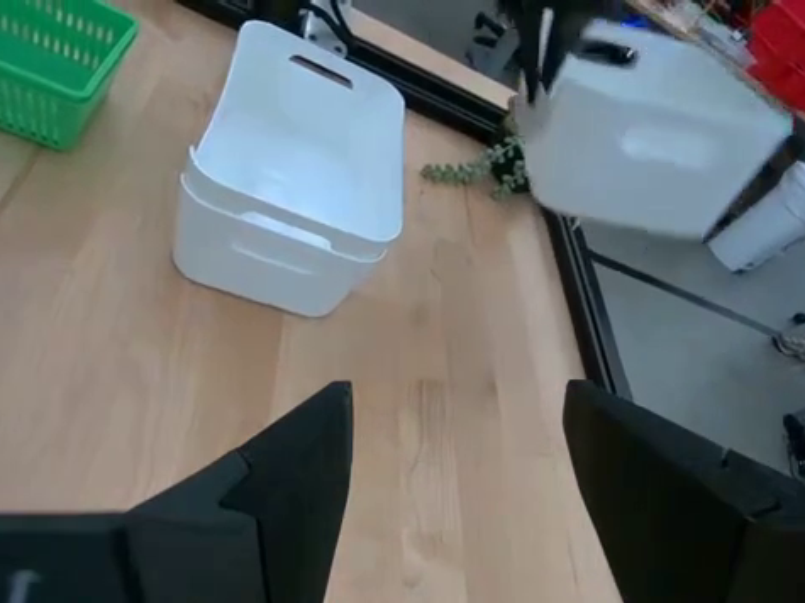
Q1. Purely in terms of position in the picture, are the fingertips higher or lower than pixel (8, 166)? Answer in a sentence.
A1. The fingertips are lower in the picture.

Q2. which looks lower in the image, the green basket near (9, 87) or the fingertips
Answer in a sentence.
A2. In the image, the fingertips appear lower than the green basket near (9, 87).

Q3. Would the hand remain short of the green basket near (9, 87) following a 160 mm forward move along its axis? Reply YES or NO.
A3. YES

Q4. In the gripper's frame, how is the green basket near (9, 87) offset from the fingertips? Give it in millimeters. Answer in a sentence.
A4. In the end effector's own frame, reaching the green basket near (9, 87) takes a move of 258 mm to the left, 65 mm up and 268 mm forward.

